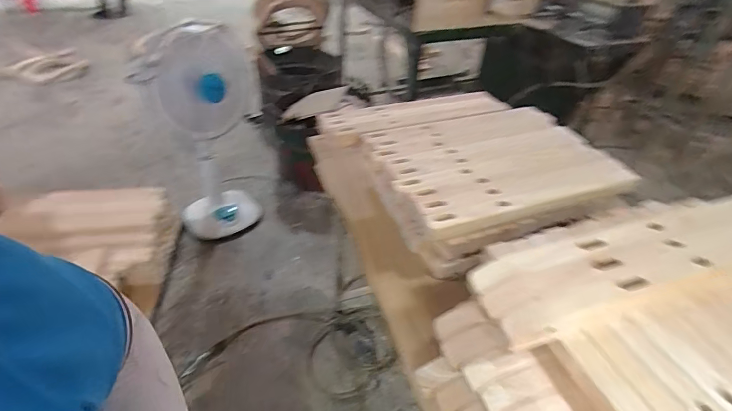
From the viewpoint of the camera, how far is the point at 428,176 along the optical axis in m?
0.701

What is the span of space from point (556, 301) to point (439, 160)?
0.360 m

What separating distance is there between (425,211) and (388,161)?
0.513 feet

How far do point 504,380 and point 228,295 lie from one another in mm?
1371

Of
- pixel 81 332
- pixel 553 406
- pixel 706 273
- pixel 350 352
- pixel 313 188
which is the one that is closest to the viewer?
pixel 81 332

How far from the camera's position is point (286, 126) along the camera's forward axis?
207.1 cm

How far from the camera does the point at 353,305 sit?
1.609 m

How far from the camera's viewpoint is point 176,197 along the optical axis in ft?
6.651

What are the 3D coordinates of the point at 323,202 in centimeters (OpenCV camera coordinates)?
(-22.8, -1.7, 212.4)

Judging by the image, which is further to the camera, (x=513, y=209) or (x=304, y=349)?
(x=304, y=349)

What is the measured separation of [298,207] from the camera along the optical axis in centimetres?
215.0

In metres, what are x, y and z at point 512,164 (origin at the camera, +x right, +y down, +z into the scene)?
(0.271, -0.075, 0.735)

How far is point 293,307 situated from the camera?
1601 mm

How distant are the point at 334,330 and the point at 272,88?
1597mm

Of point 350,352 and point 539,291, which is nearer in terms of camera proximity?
point 539,291

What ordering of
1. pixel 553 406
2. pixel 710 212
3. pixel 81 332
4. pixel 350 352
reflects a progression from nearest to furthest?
pixel 81 332 < pixel 553 406 < pixel 710 212 < pixel 350 352

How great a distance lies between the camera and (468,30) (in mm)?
1916

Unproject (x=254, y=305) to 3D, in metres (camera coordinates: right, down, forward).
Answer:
(-0.447, 0.402, 1.589)

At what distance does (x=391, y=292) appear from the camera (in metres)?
0.711

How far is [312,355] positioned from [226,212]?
0.855 metres

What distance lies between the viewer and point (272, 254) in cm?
183.4

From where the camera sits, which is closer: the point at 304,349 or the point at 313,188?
the point at 304,349

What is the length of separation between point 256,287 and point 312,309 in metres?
0.258
